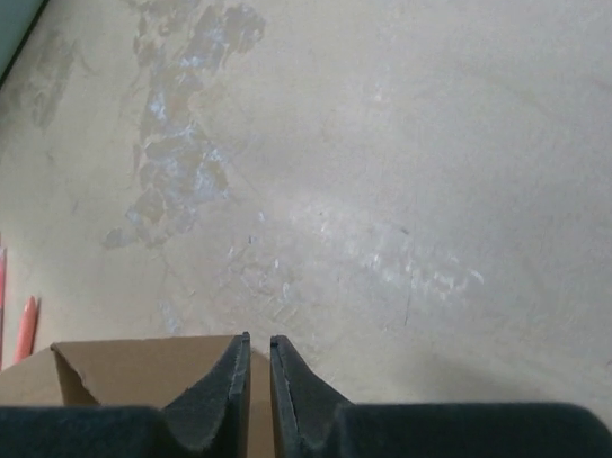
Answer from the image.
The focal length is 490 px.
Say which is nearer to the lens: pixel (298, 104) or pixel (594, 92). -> Pixel (594, 92).
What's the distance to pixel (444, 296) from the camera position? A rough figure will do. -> Approx. 18 centimeters.
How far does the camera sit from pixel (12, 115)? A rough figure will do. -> Approx. 45 centimeters.
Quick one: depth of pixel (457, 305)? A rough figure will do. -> Approx. 18 centimeters.
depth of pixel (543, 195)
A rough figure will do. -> Approx. 16 centimeters.
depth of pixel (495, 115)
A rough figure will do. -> Approx. 18 centimeters.
